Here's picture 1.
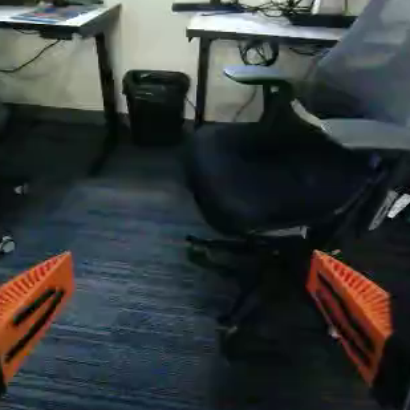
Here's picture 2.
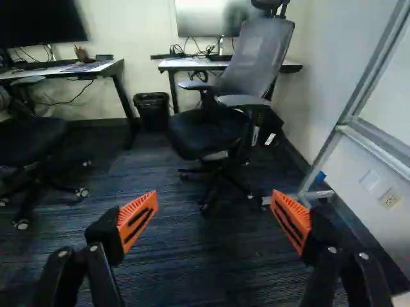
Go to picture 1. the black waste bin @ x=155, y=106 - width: 0.33 m
